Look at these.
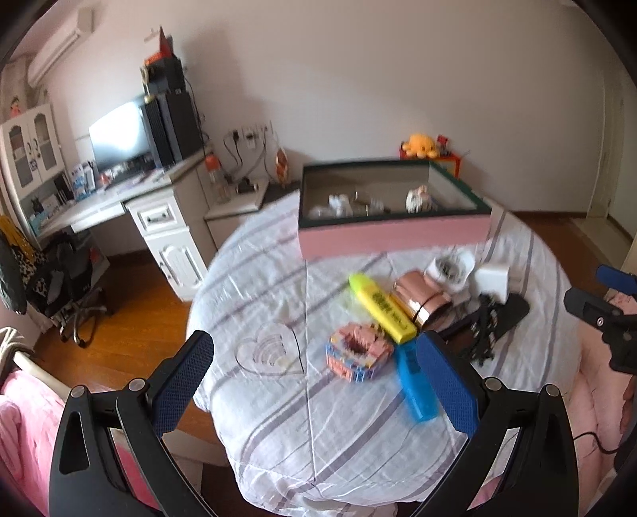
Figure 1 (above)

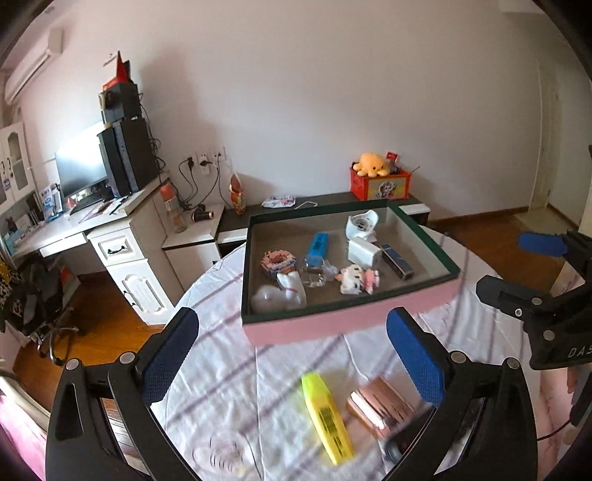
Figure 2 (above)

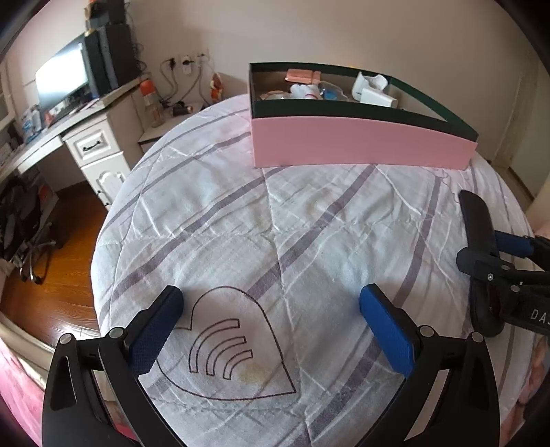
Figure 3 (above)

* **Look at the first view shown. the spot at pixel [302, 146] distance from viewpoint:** 1.30 meters
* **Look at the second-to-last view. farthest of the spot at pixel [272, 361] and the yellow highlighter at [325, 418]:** the spot at pixel [272, 361]
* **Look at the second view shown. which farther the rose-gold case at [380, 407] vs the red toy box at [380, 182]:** the red toy box
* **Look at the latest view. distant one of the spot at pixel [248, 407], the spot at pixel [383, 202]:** the spot at pixel [383, 202]
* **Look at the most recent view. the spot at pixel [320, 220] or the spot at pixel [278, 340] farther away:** the spot at pixel [320, 220]
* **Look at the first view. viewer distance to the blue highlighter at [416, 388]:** 0.16 meters
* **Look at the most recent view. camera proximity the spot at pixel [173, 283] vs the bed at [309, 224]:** the spot at pixel [173, 283]
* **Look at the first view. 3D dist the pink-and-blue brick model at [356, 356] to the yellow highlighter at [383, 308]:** 0.06 meters
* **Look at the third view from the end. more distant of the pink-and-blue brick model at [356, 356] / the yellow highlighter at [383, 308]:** the yellow highlighter
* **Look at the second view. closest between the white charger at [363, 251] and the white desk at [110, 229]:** the white charger
